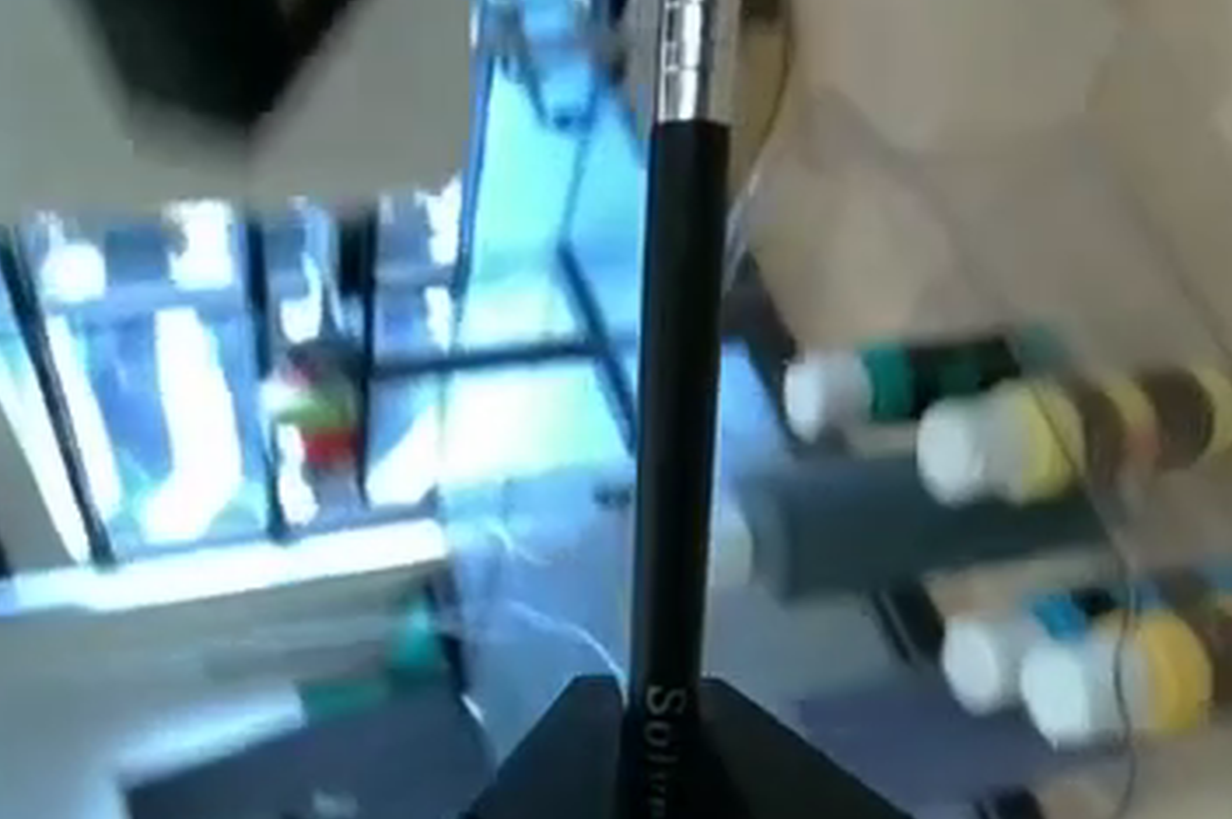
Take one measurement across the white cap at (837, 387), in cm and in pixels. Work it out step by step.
Physical size ≈ 3.1 cm
Edges: (785, 405), (868, 377)
Apparent size = √((868 - 785)² + (405 - 377)²) = 88 px
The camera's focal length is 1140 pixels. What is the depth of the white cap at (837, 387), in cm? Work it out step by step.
Distance from the camera = focal length × physical size / apparent size = 1140 × 3.1 / 88 = 40.2 cm
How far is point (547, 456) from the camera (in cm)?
381.0
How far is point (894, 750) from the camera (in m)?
0.381
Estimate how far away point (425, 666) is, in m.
5.068
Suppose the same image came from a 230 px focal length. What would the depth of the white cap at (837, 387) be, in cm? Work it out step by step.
Distance from the camera = focal length × physical size / apparent size = 230 × 3.1 / 88 = 8.1 cm
